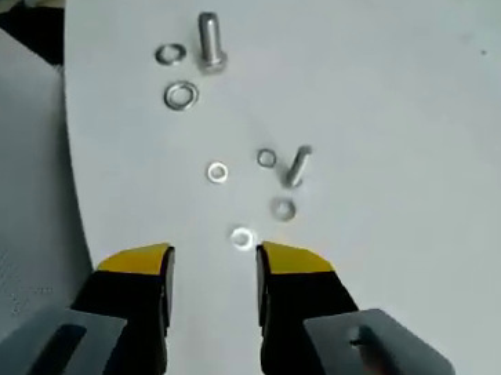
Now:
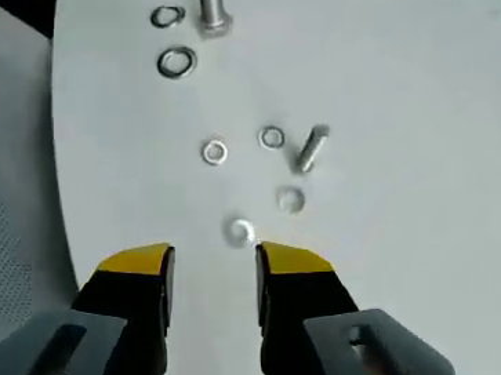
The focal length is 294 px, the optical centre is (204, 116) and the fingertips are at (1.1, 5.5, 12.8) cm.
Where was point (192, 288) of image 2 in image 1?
[193, 290]
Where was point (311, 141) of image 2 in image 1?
[298, 159]
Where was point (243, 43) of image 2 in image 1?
[238, 78]
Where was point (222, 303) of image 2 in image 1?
[226, 301]
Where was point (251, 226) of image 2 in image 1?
[250, 233]
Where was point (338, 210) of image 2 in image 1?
[325, 217]
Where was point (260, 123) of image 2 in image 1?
[255, 147]
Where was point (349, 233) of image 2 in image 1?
[336, 237]
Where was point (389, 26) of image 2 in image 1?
[370, 58]
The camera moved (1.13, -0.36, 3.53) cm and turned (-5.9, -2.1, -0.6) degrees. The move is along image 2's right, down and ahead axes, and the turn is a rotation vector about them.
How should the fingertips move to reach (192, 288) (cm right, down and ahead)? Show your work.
In image 1: (193, 290)
Lens distortion: too large to triangulate
Estimated depth: about 16.7 cm
Right of the camera: about -0.8 cm
Down from the camera: about 11.2 cm
From the fingertips = (right, down, depth) - fingertips = (-0.8, 11.2, 16.7) - (1.1, 5.5, 12.8) = (-1.9, 5.7, 3.9) cm
If I closed now, would that point be between the fingertips? no
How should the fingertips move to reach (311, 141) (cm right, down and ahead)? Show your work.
In image 1: (298, 159)
Lens distortion: too large to triangulate
Estimated depth: about 15.5 cm
Right of the camera: about 5.9 cm
Down from the camera: about 1.4 cm
From the fingertips = (right, down, depth) - fingertips = (5.9, 1.4, 15.5) - (1.1, 5.5, 12.8) = (4.8, -4.1, 2.7) cm
If I closed now, would that point be between the fingertips? no
